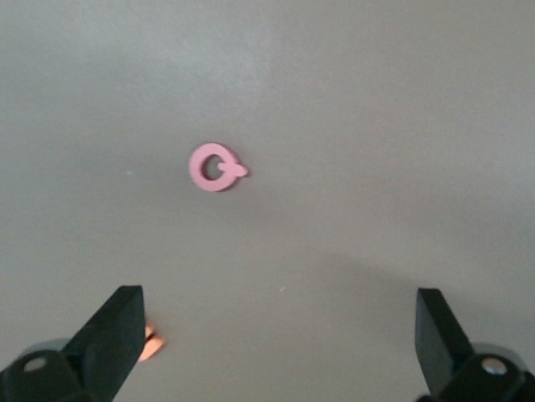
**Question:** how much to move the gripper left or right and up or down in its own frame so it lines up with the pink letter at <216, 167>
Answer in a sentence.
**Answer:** Move 55mm left and 28mm up.

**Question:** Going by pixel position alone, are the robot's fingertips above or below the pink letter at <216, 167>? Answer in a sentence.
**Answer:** In the camera image, the robot's fingertips are below the pink letter at <216, 167>.

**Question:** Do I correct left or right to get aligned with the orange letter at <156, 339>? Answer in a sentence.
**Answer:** For the orange letter at <156, 339>, it's left.

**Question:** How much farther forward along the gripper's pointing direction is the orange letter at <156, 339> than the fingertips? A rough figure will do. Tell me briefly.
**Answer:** Approximately 155mm.

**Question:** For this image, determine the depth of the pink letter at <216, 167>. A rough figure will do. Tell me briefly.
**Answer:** 325mm or so.

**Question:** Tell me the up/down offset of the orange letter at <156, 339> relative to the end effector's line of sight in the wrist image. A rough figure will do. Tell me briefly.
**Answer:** About 95mm down.

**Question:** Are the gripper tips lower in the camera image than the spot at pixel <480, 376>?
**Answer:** No.

